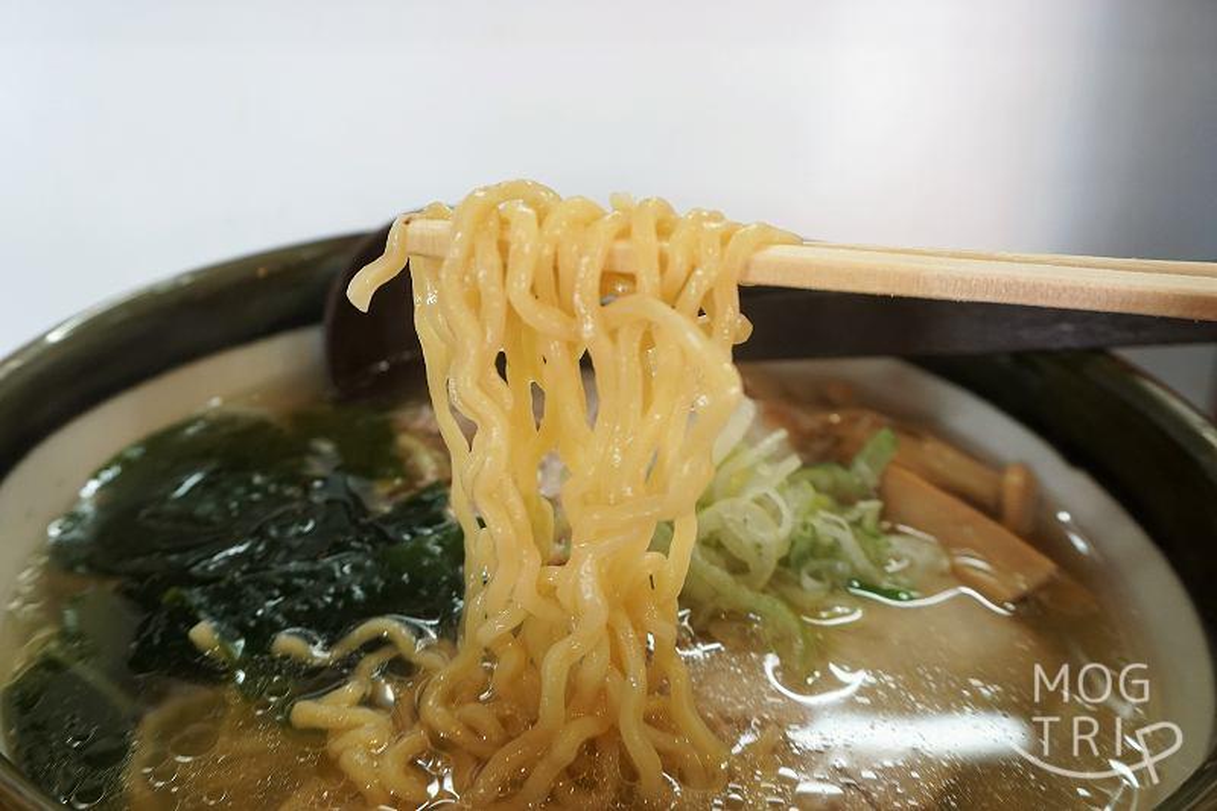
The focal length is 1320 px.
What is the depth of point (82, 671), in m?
0.280
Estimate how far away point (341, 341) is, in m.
0.369
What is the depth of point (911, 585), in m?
0.314
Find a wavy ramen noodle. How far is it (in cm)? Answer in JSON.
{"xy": [625, 478], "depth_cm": 25.3}
